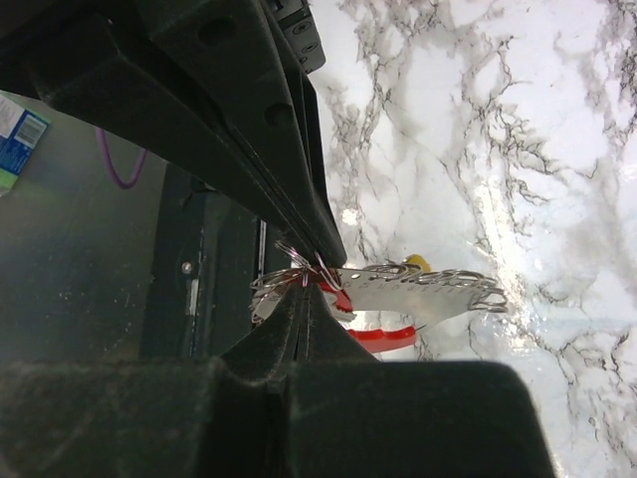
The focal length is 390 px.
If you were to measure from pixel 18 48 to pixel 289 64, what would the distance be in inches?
3.15

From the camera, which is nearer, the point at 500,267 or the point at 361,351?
the point at 361,351

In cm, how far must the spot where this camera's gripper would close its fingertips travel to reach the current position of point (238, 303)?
23.5

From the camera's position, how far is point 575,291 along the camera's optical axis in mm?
276

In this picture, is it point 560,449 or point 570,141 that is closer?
point 560,449

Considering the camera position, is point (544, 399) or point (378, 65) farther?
point (378, 65)

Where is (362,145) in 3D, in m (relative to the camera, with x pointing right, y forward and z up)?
(0.040, 0.380, 0.092)

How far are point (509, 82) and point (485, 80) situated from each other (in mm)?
21

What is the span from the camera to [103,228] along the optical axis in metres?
0.46

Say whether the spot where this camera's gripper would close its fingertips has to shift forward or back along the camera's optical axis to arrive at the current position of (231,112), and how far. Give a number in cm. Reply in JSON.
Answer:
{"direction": "back", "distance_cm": 4.7}

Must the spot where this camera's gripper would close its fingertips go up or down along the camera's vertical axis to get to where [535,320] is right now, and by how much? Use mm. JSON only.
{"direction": "down", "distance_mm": 37}

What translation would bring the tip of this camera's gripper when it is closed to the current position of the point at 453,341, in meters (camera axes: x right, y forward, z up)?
(0.105, 0.144, -0.055)

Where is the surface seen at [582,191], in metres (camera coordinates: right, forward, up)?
(0.201, 0.297, 0.038)

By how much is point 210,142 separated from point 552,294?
0.27m

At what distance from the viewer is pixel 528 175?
315 millimetres

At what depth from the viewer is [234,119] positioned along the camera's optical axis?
0.345ft

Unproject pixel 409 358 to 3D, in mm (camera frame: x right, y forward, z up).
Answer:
(68, 300, -90)

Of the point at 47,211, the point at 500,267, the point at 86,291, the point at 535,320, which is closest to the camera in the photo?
the point at 535,320

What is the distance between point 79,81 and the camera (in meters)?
0.08

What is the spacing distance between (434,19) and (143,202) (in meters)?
0.38

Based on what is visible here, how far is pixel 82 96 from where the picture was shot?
8.1cm

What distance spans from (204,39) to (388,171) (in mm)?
294

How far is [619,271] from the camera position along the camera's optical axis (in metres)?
0.27

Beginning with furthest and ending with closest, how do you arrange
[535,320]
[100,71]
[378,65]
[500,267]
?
[378,65] → [500,267] → [535,320] → [100,71]

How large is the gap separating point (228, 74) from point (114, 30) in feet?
0.08

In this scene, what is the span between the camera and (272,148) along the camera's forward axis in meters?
0.12

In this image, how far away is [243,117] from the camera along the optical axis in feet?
0.34
